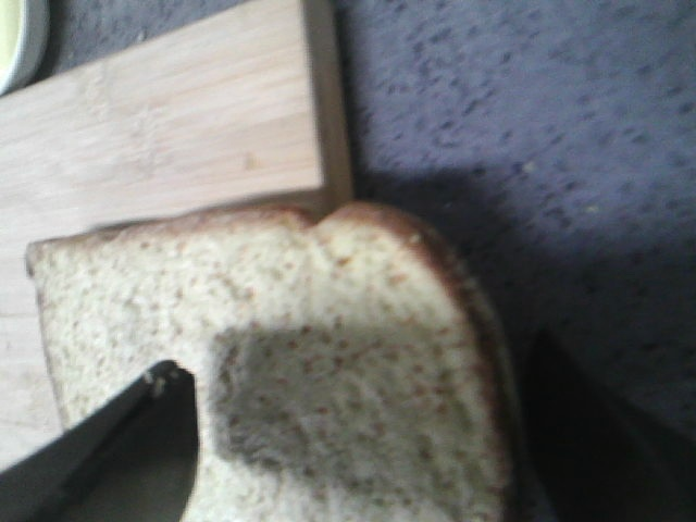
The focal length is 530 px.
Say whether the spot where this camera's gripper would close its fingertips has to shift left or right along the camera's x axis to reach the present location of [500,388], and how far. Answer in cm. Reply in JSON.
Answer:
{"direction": "right", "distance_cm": 2.7}

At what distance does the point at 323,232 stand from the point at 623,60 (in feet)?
0.243

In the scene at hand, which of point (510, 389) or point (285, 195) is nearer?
point (510, 389)

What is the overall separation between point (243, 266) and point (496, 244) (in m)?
0.062

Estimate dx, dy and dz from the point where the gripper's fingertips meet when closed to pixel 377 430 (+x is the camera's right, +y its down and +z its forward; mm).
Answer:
(4, 6, -4)

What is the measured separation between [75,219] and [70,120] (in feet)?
0.110

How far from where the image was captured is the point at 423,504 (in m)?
0.109

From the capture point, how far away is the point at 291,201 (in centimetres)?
14.1

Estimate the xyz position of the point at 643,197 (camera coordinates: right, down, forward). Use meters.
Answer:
(0.064, -0.011, 0.115)

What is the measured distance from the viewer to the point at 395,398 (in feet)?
0.362

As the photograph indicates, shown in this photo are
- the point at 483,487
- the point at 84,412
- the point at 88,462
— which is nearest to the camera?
the point at 88,462

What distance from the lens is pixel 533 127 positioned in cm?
12.5

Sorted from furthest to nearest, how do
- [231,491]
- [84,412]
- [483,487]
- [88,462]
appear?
[84,412], [231,491], [483,487], [88,462]

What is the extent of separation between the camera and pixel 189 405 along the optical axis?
11.5cm

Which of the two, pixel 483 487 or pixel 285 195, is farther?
pixel 285 195

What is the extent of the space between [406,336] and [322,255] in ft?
0.082

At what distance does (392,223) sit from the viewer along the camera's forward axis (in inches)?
4.25

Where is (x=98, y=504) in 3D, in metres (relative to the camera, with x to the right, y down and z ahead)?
(-0.035, 0.036, 0.076)

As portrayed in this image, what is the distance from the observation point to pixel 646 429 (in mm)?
81

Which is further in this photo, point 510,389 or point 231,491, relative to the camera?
point 231,491

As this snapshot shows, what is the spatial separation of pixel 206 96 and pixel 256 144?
0.023 meters

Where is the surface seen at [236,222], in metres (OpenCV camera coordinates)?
(-0.026, -0.006, 0.128)

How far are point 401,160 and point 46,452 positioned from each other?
0.101m

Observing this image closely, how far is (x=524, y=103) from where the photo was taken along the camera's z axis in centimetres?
12.6

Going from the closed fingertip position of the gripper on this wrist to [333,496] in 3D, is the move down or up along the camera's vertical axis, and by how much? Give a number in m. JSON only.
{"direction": "down", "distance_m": 0.023}

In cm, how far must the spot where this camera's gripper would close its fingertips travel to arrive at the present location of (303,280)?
2.8

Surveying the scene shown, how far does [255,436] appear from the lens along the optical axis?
0.131m
